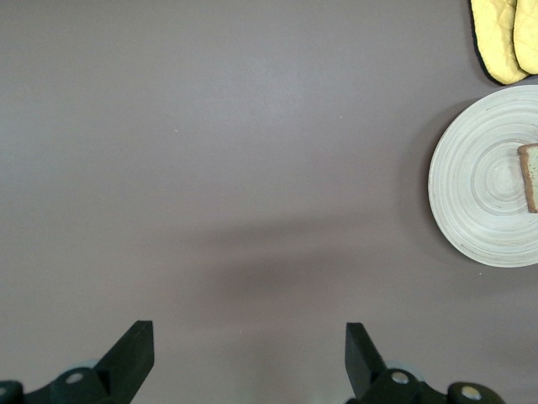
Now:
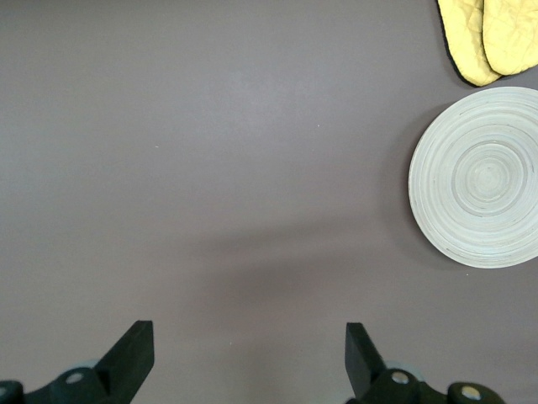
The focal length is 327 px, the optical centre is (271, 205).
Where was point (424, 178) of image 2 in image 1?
[444, 173]
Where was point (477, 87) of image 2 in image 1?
[503, 85]
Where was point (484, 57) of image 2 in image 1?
[513, 55]
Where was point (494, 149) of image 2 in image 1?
[516, 148]
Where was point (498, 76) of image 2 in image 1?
[525, 75]
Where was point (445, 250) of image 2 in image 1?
[460, 246]
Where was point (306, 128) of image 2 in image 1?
[329, 118]
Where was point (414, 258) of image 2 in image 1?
[429, 253]
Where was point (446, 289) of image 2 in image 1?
[458, 286]
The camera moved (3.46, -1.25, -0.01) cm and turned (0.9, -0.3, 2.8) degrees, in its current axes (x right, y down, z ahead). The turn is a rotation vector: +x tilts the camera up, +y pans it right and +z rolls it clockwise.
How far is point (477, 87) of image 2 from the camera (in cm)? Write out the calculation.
Match in image 1: (503, 85)
Lens distortion: small
Without the rotation = (503, 85) rotated by (-0.9, 0.3, -2.8) degrees = (498, 79)
Shift in x = 498 - 477 = 21 px
Pixels from centre = 498 - 271 = 227 px
Depth = (focal length * move right - pixels from centre * move ahead) / shift = (327 * 3.46 - 227 * (-0.01)) / 21 = (1131.42 - (-2.27)) / 21 = 1133.69 / 21 = 54.0 cm
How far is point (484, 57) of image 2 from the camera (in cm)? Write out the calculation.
Match in image 1: (513, 55)
Lens distortion: small
Without the rotation = (513, 55) rotated by (-0.9, 0.3, -2.8) degrees = (506, 49)
Shift in x = 506 - 484 = 22 px
Pixels from centre = 506 - 271 = 235 px
Depth = (focal length * move right - pixels from centre * move ahead) / shift = (327 * 3.46 - 235 * (-0.01)) / 22 = (1131.42 - (-2.35)) / 22 = 1133.77 / 22 = 51.5 cm
